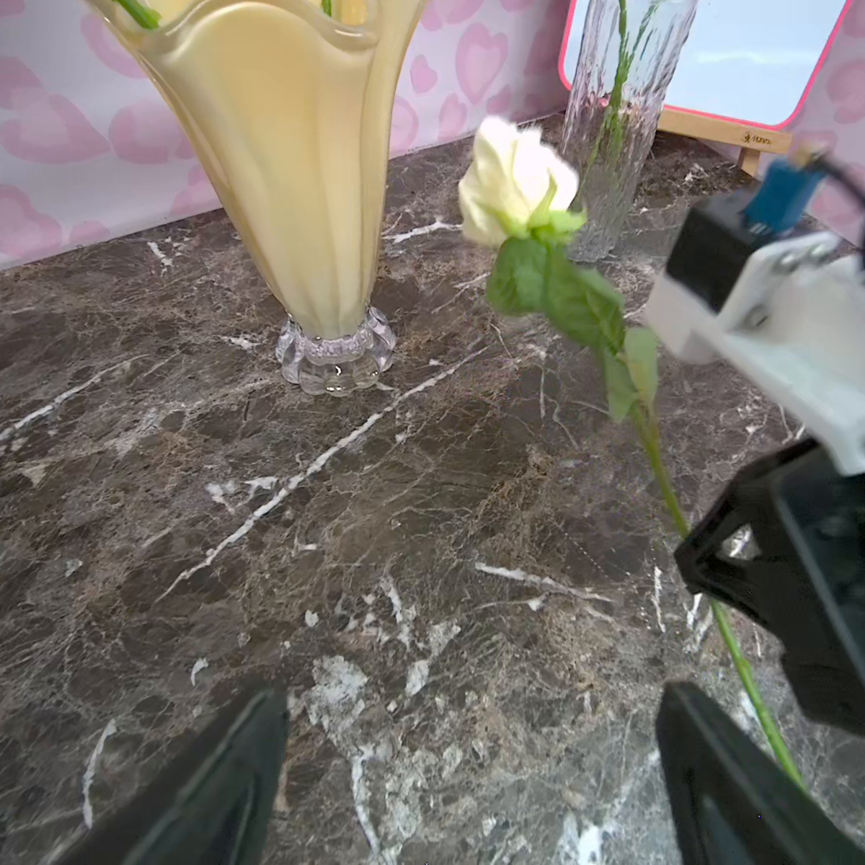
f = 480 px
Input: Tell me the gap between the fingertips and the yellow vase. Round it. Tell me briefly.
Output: The yellow vase is located 0.22 meters from the end effector's fingertips.
